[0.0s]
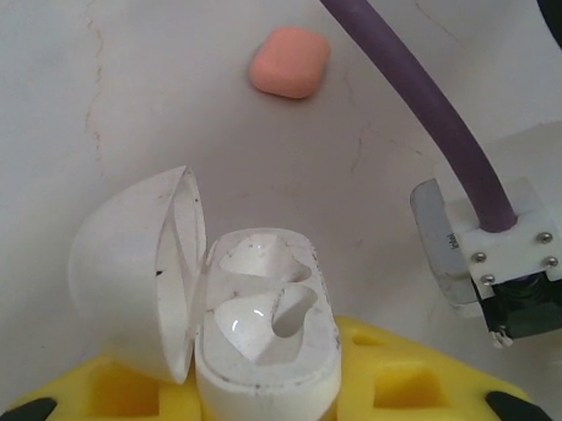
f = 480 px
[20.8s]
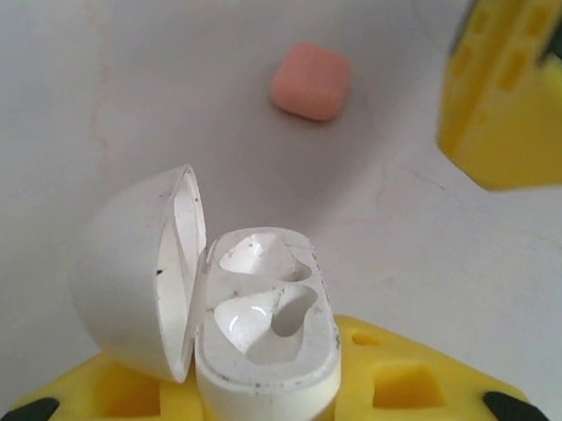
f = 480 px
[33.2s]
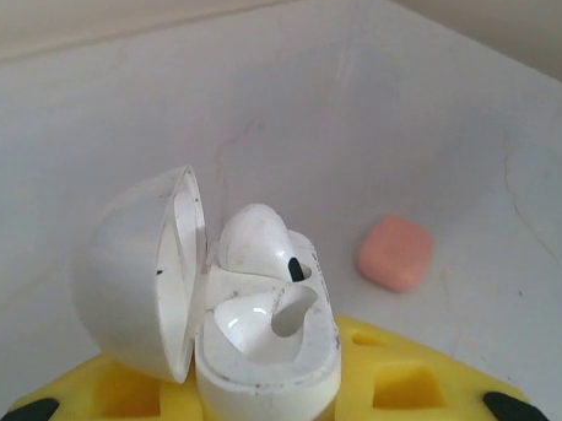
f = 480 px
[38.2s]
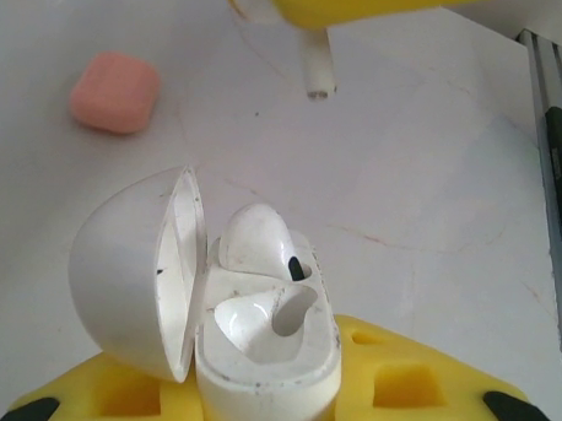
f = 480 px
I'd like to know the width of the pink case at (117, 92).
46 millimeters
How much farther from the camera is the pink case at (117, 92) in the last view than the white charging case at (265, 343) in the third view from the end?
206 millimeters
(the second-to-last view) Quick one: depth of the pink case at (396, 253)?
334 millimeters
